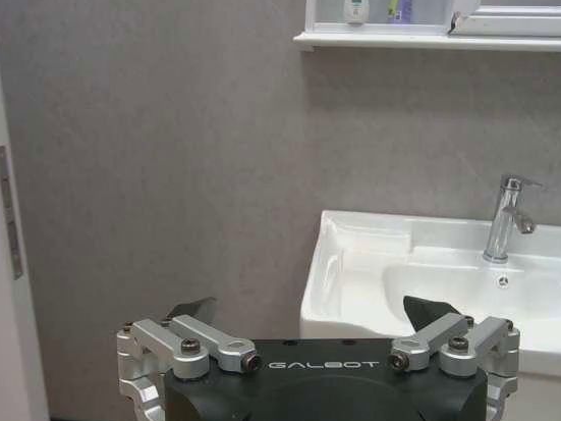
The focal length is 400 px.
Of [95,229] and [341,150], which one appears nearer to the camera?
[341,150]

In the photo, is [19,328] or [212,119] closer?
[19,328]

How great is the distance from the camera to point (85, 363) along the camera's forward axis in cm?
121.4

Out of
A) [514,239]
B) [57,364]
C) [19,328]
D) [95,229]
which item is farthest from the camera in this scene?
[57,364]

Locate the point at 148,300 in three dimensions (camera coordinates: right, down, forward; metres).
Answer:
(-0.370, 0.251, 1.120)

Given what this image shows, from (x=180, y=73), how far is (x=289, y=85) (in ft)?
0.84

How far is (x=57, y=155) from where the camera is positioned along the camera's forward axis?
102.6 centimetres

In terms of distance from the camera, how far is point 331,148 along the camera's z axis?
3.056ft

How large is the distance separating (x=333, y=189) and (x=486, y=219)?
36.1cm

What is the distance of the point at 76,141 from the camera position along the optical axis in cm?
100.6

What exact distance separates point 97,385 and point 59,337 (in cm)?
19.1

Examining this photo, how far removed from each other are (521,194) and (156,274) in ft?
3.06

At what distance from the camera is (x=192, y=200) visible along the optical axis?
40.06 inches

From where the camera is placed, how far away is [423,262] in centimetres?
85.3

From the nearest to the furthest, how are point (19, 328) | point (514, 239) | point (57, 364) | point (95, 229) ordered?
point (19, 328)
point (514, 239)
point (95, 229)
point (57, 364)

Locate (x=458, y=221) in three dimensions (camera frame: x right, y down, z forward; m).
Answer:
(0.409, 0.026, 0.906)

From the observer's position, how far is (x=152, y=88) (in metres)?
0.95

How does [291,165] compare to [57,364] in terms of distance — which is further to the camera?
[57,364]

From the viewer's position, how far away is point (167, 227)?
1.05 meters

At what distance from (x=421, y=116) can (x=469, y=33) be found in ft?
0.65

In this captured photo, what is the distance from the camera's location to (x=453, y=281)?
834mm

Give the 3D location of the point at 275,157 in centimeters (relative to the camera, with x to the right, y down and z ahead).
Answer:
(-1.2, -12.6, 95.8)

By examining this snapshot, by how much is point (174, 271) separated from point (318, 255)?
0.50 metres
